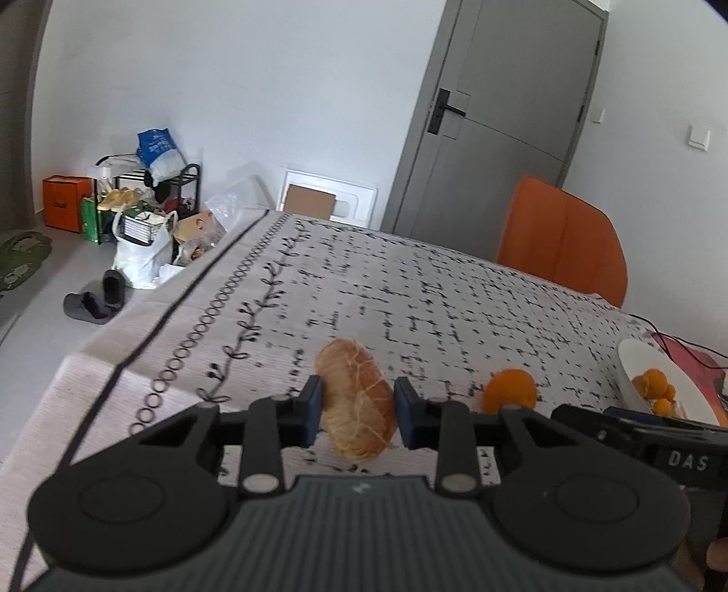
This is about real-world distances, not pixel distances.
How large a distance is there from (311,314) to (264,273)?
0.242ft

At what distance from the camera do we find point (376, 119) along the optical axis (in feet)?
4.79

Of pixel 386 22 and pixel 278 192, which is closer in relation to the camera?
pixel 386 22

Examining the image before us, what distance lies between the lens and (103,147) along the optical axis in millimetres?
1461

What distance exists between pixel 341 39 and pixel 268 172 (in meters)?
0.79

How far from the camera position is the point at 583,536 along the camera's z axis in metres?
0.04

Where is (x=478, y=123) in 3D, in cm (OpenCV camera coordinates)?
(58.3, -89.2, 143.2)

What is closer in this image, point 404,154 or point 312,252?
point 312,252

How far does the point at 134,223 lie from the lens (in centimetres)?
128.6

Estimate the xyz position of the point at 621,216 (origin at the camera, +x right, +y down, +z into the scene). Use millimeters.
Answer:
(1106, -369, 1087)

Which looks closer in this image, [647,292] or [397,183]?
[647,292]

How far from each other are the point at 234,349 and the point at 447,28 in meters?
1.73

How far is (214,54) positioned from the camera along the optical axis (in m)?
1.25

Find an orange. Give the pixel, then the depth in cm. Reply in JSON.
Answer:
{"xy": [510, 390], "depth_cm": 21.6}

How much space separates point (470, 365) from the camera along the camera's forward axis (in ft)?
0.88

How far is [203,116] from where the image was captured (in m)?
1.44

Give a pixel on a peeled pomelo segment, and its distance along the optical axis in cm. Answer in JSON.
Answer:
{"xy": [357, 405], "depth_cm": 12.6}

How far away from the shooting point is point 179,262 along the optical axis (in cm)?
145.1

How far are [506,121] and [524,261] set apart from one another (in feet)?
3.75
